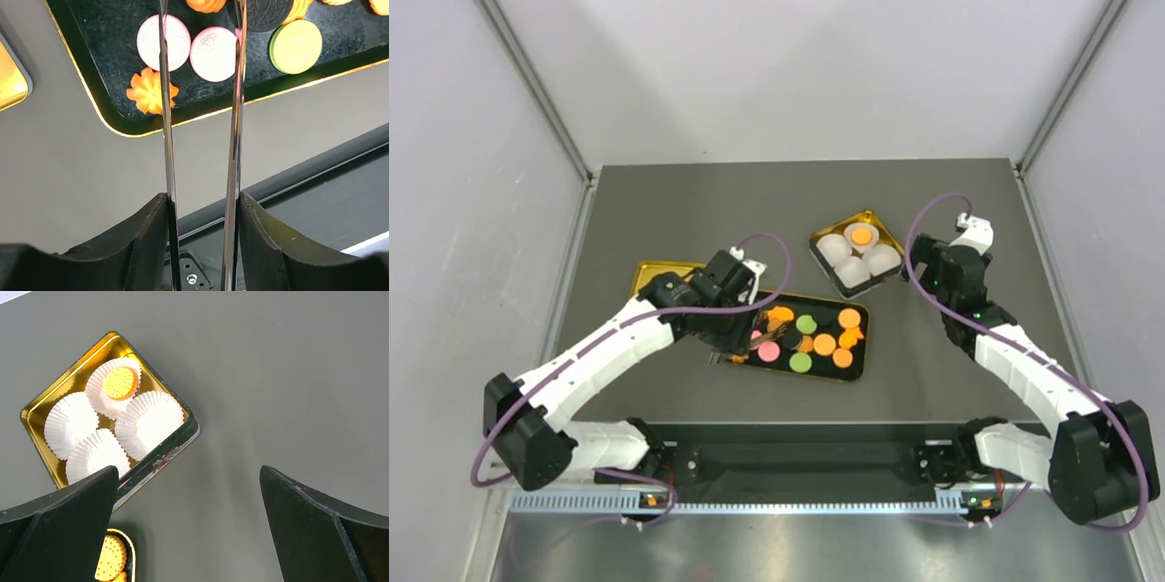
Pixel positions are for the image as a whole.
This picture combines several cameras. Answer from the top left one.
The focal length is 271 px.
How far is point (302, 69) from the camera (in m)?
0.243
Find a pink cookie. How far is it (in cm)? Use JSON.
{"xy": [213, 54], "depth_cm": 23.2}
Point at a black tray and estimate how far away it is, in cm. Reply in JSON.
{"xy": [114, 117], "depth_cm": 25.0}
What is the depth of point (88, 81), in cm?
22.5
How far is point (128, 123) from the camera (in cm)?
25.4
